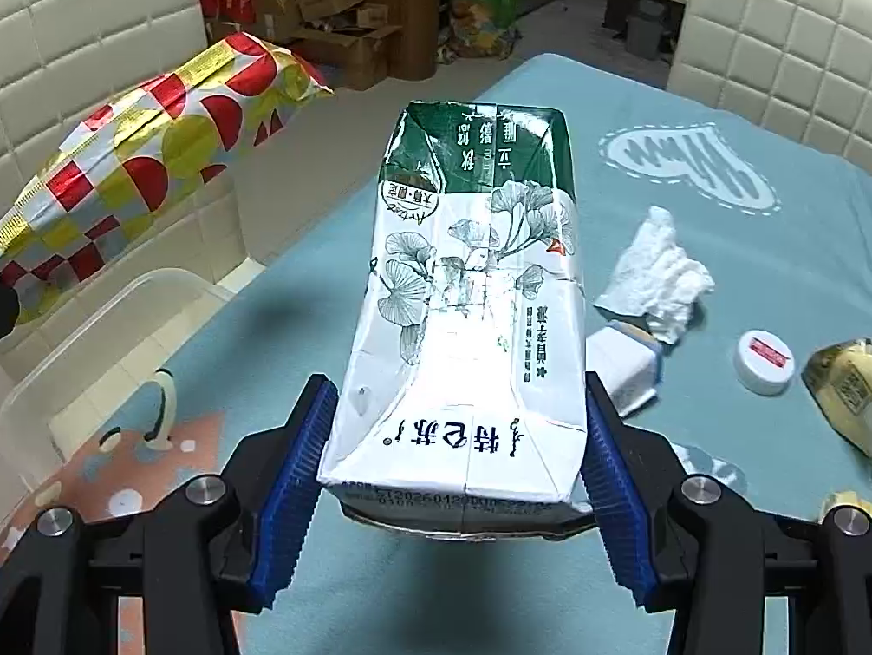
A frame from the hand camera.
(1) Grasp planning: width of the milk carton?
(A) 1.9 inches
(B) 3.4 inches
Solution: (A)
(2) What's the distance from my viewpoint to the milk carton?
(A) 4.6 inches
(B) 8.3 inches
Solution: (A)
